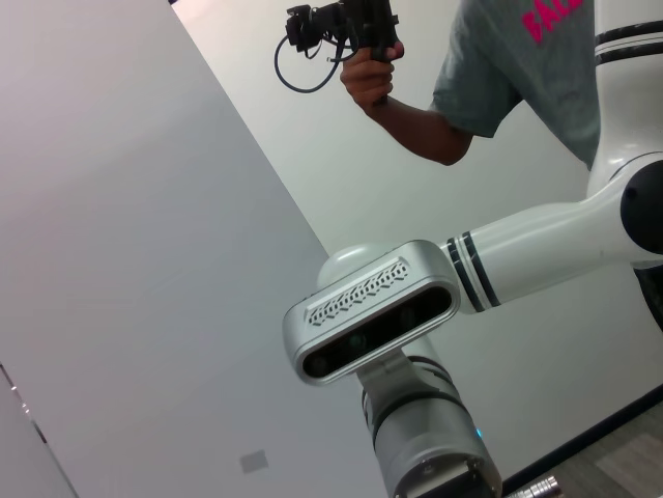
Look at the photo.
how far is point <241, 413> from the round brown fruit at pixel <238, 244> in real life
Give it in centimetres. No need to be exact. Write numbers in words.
No round brown fruit in view.
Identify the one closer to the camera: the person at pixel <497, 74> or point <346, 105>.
The person at pixel <497, 74>.
